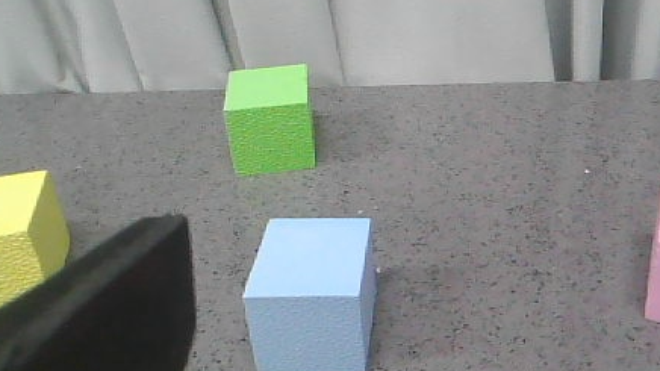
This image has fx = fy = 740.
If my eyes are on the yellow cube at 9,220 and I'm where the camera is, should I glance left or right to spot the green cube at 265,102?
Right
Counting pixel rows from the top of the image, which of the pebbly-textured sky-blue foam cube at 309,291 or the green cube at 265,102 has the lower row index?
The green cube
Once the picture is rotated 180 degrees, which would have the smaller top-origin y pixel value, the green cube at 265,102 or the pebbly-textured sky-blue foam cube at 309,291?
The pebbly-textured sky-blue foam cube
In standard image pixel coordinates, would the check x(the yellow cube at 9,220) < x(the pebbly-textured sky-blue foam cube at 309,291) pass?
Yes
